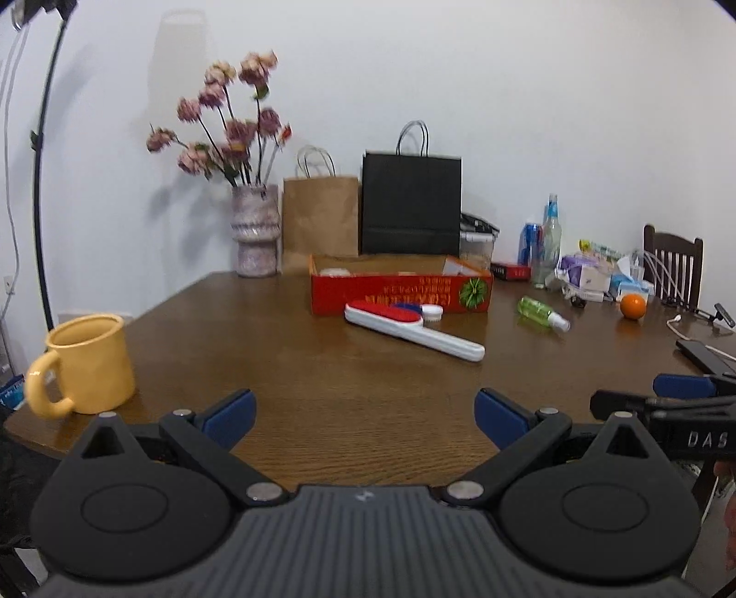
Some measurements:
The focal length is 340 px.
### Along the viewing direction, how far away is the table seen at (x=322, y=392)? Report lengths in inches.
13.4 in

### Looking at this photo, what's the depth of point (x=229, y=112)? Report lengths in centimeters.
79.8 cm

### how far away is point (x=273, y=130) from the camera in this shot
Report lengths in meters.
0.688 m

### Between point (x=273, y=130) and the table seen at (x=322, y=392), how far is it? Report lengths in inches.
24.5 in

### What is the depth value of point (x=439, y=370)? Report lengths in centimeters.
39.0 cm

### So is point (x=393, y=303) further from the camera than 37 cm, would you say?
yes

